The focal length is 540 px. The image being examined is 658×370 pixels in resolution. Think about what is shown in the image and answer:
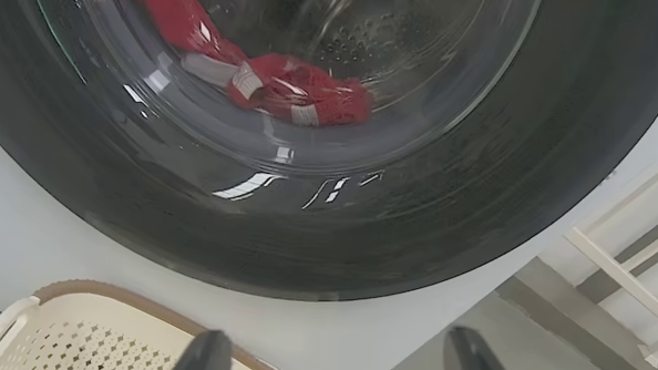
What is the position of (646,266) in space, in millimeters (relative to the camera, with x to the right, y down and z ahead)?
(1045, 263, 1729)

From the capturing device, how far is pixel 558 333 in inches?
62.77

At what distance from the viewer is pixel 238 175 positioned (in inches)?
16.97

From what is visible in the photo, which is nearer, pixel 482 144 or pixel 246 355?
pixel 482 144

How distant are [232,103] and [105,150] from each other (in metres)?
0.132

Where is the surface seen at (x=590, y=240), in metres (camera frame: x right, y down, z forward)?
(0.804, 0.171, 1.634)

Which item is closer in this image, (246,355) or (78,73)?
(78,73)

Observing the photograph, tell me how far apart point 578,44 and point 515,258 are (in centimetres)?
19.2

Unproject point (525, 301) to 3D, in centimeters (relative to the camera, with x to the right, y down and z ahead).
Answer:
(58.4, 34.4, 155.2)

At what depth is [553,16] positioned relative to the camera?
366 mm

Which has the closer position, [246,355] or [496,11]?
[496,11]

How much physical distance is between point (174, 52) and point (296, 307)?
25.3 cm

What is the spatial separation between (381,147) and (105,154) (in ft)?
0.693

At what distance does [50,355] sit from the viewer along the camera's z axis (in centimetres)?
51.7

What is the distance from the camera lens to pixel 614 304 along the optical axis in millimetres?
1860

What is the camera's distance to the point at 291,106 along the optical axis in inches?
19.98

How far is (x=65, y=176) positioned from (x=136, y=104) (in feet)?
0.250

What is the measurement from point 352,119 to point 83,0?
224 mm

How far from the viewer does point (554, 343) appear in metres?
1.542

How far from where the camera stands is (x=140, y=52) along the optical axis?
439 millimetres

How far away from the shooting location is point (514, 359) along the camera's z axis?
129.1 cm
